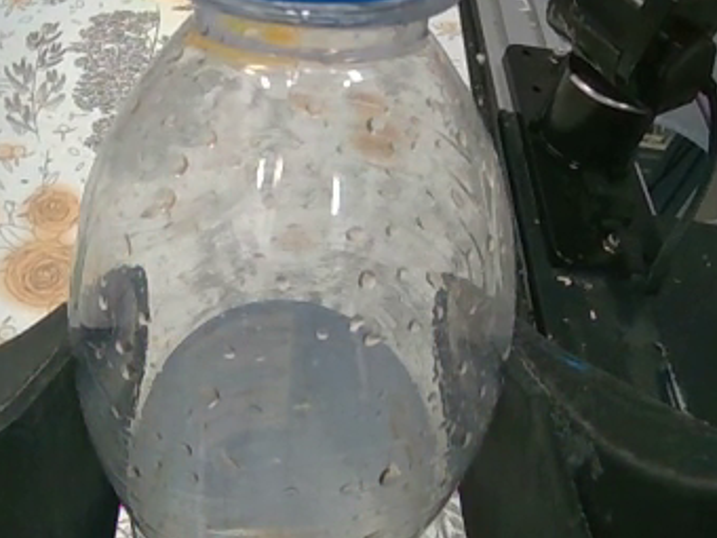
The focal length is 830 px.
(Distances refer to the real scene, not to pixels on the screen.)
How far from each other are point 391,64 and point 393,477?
1.92 inches

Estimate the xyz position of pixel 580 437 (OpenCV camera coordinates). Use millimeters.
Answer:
(21, 16, 82)

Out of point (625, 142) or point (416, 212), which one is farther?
point (625, 142)

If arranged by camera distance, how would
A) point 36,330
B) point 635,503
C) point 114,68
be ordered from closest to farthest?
point 635,503, point 36,330, point 114,68

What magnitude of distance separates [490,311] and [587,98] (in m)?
0.41

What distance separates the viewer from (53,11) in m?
0.52

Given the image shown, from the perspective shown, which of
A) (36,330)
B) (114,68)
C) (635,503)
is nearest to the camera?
(635,503)

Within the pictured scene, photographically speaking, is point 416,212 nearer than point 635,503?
No

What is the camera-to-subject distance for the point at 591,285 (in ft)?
1.55

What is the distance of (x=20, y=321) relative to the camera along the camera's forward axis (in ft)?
1.24

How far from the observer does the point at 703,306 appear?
1.566 ft

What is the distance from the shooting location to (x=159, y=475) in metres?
0.10

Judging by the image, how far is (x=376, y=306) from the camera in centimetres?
9.1

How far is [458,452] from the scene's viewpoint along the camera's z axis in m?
0.11

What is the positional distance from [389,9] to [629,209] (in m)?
0.46

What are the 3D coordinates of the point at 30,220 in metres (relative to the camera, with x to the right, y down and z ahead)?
(-0.169, -0.025, 0.415)

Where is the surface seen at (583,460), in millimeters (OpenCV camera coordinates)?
(20, 17, 77)

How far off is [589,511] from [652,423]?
0.61 inches

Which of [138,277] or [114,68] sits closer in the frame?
[138,277]

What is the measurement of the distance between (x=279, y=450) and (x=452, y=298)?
0.03 metres

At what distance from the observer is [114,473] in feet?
0.35

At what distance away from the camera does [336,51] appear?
8.3 cm

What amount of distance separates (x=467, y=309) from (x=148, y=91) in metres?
0.04
